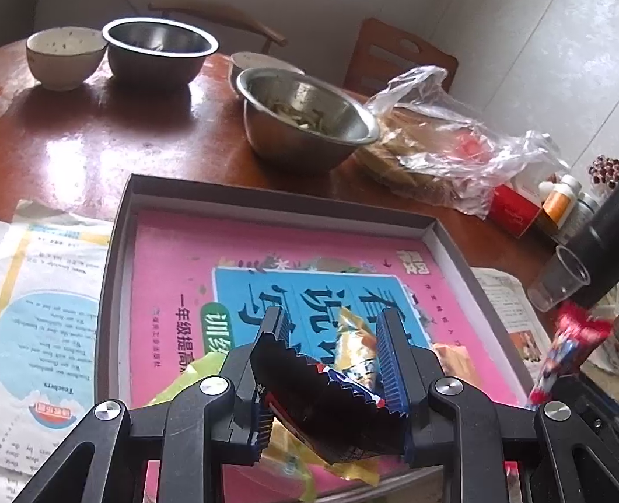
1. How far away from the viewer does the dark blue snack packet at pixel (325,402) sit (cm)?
9 centimeters
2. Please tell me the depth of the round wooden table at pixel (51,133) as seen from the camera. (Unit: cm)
28 centimeters
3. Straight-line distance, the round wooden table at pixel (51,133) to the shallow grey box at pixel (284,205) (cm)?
26 centimeters
